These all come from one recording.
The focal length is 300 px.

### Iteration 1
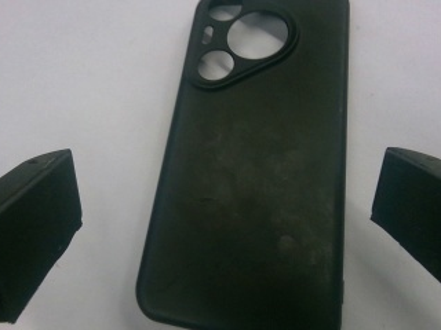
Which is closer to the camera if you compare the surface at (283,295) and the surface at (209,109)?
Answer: the surface at (283,295)

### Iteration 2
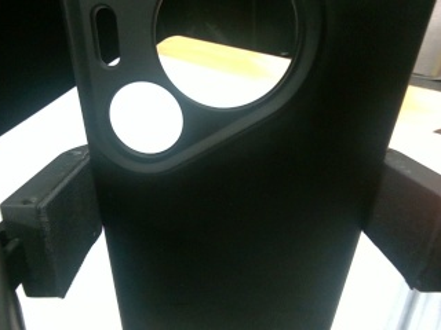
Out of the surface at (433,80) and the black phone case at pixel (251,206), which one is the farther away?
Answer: the surface at (433,80)
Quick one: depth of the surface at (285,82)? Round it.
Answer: 7 cm
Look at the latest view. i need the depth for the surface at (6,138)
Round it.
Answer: 47 cm
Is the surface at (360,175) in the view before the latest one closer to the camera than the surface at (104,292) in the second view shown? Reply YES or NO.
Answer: YES
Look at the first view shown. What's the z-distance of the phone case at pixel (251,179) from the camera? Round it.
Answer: 12 cm
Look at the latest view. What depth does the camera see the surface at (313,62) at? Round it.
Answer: 7 cm
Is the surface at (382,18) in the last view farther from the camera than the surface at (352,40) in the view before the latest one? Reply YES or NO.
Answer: NO
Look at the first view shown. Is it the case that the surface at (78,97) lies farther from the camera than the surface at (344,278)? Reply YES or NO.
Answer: YES
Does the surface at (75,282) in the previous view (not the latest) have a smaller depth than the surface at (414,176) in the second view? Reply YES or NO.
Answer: NO
